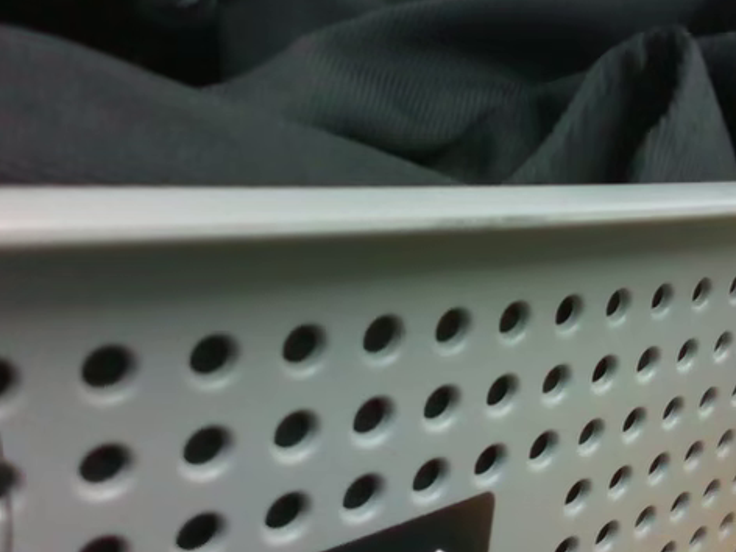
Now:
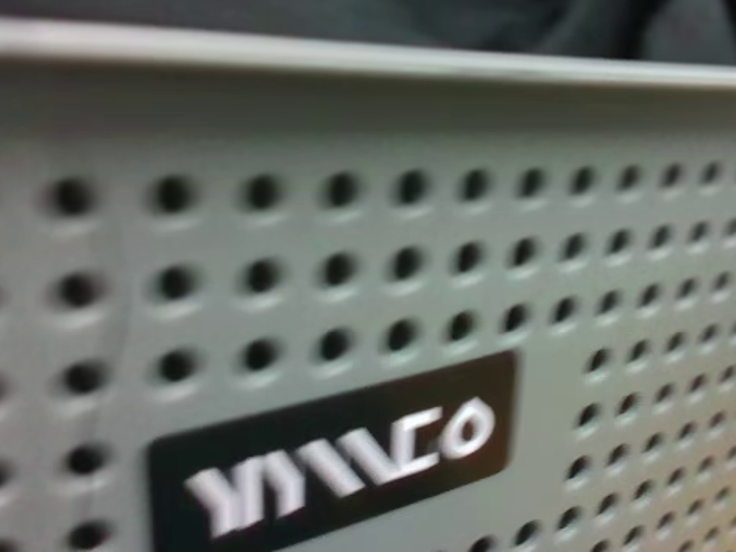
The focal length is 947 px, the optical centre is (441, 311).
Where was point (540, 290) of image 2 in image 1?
[518, 427]
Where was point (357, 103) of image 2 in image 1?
[324, 252]
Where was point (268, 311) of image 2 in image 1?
[216, 480]
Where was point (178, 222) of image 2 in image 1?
[114, 394]
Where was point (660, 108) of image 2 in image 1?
[653, 231]
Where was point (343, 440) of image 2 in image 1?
out of view
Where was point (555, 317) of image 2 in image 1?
[533, 453]
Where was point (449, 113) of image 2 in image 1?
[427, 253]
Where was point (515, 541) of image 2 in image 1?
out of view
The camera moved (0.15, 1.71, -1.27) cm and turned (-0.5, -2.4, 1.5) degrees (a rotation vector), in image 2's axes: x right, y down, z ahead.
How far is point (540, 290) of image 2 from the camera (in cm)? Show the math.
Same point in image 1: (518, 427)
Lens distortion: small
With the camera's turn undone = (518, 427) rotated by (0.5, 2.4, -1.5) degrees = (561, 417)
Shift in y = 417 - 290 = 127 px
Pixels from centre = 417 - 311 = 106 px
Depth = (focal length · move down - pixels from centre · move ahead) / shift = (947 · 1.71 - 106 · (-1.27)) / 127 = (1619.37 - (-134.62)) / 127 = 1753.99 / 127 = 13.8 cm
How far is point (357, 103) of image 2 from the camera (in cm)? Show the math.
Same point in image 1: (324, 252)
Lens distortion: small
With the camera's turn undone = (324, 252) rotated by (0.5, 2.4, -1.5) degrees = (362, 247)
Shift in y = 247 - 103 = 144 px
Pixels from centre = 247 - 311 = -64 px
Depth = (focal length · move down - pixels from centre · move ahead) / shift = (947 · 1.71 - (-64) · (-1.27)) / 144 = (1619.37 - 81.28) / 144 = 1538.09 / 144 = 10.7 cm
